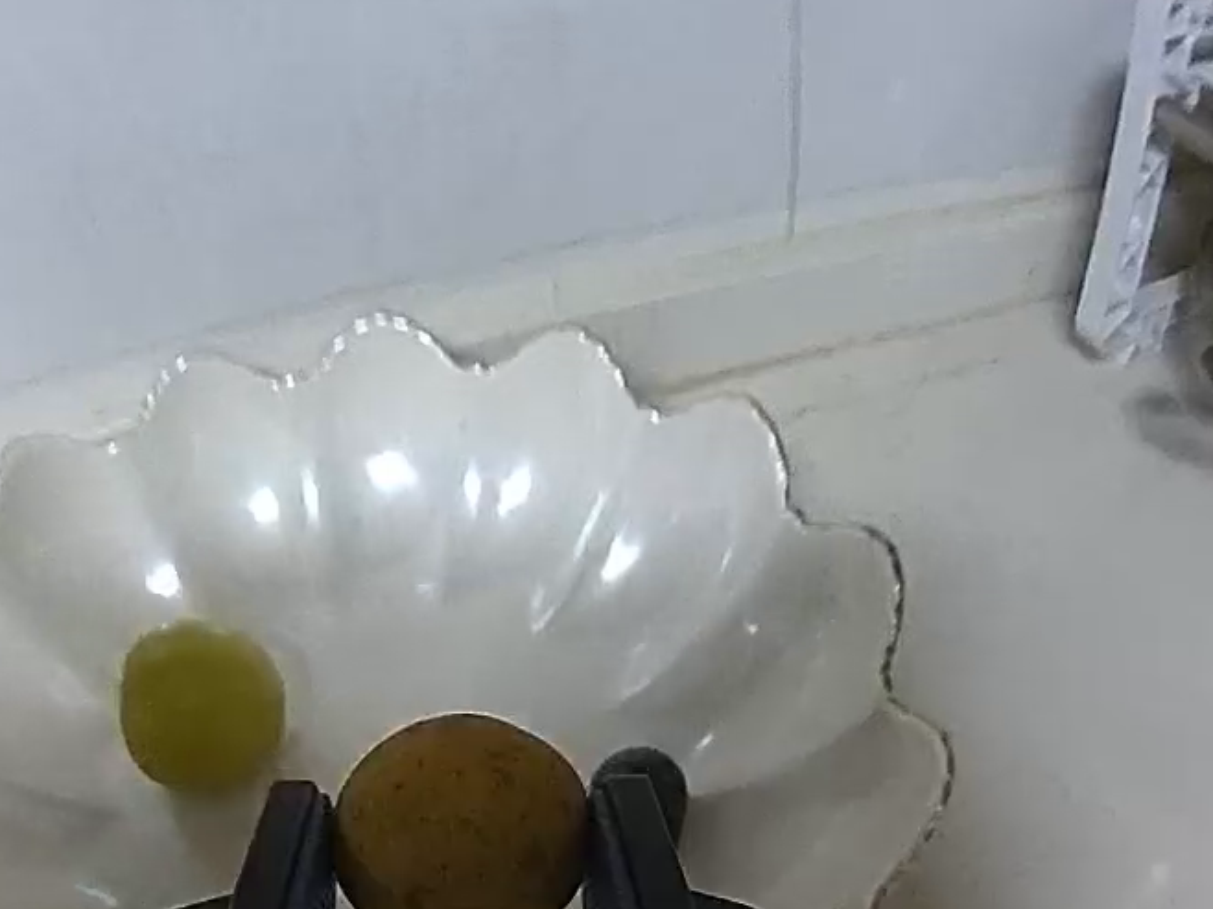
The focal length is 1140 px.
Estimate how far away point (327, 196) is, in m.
0.364
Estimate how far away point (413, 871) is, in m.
0.110
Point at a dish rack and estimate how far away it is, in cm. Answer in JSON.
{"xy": [1202, 82], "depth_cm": 31.6}
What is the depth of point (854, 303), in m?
0.428
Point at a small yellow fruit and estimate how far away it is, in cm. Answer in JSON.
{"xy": [200, 688], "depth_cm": 29.3}
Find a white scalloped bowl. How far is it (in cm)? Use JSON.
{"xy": [528, 546], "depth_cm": 35.0}
